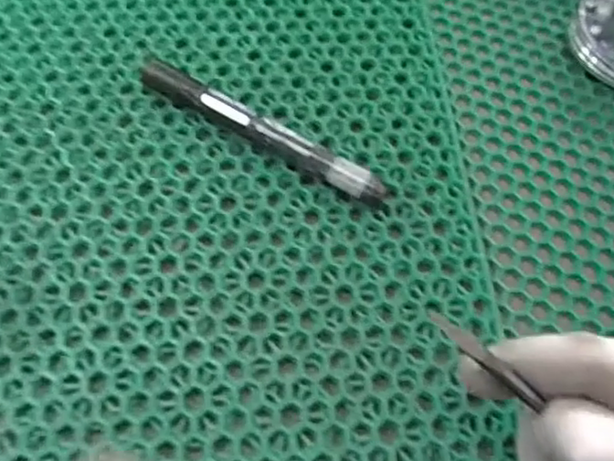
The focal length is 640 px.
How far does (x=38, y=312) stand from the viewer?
0.299m

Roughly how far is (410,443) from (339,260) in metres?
0.088

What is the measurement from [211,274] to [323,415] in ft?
0.271

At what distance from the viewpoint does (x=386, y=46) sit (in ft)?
1.213

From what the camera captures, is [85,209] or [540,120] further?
[540,120]

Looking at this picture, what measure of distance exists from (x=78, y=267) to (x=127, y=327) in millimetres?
39

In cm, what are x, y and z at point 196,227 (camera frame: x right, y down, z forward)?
(-5.5, -0.2, 31.8)

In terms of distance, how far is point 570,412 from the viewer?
225 millimetres

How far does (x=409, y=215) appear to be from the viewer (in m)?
0.328

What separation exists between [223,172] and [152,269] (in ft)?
0.201

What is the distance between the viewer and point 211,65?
35.8cm

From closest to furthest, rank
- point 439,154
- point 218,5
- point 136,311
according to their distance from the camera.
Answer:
point 136,311
point 439,154
point 218,5

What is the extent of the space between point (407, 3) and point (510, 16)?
65 mm

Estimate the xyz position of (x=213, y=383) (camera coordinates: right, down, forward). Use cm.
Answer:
(-4.2, 6.7, 29.0)

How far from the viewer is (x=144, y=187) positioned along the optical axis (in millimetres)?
325

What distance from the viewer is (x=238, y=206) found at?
0.324m

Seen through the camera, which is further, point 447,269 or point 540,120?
point 540,120

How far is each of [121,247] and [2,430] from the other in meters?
0.091

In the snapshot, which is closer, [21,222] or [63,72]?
[21,222]

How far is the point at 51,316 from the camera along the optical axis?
11.74 inches

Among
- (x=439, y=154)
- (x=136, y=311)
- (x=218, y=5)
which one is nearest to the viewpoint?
(x=136, y=311)

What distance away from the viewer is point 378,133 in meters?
0.346

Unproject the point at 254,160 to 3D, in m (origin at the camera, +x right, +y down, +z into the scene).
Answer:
(-0.028, -0.038, 0.335)
